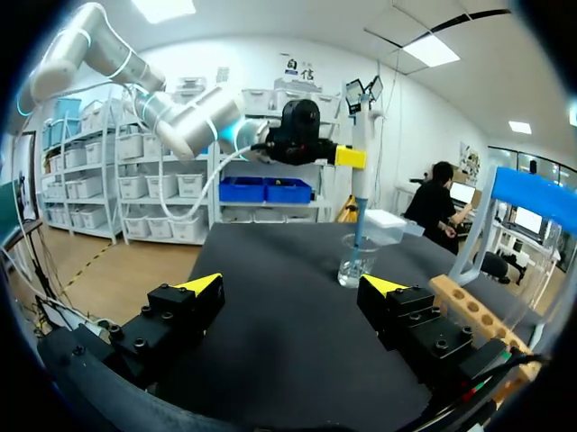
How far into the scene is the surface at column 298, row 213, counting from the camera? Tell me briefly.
Close to 2.28 meters.
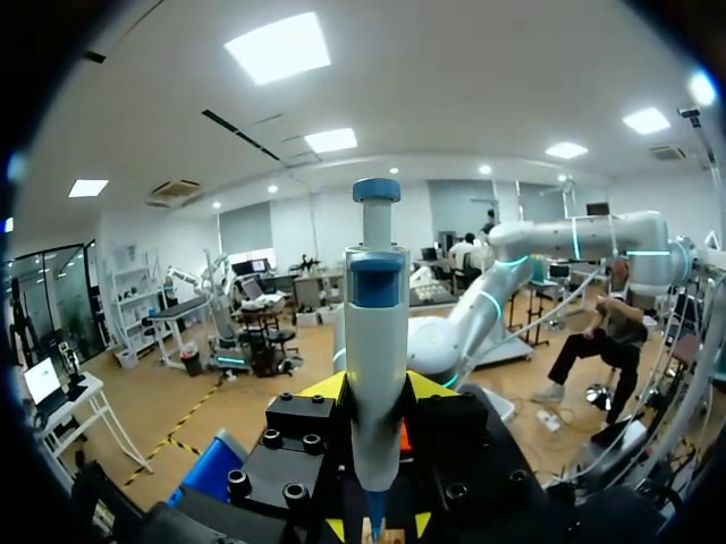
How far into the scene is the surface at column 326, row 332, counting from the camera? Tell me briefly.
Close to 3.40 meters.
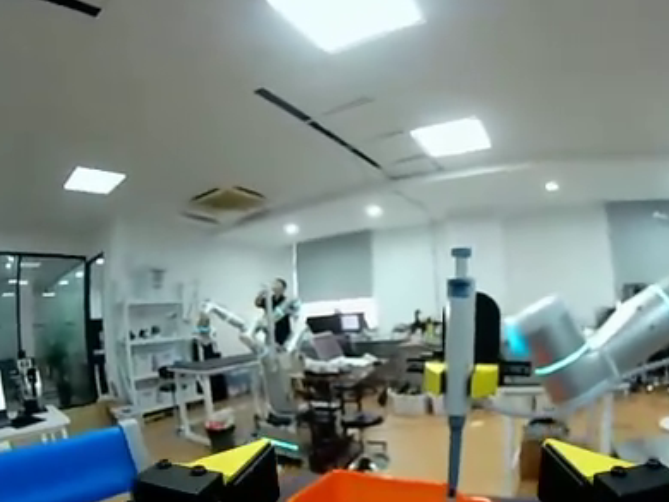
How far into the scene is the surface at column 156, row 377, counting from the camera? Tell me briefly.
Close to 4.10 meters.
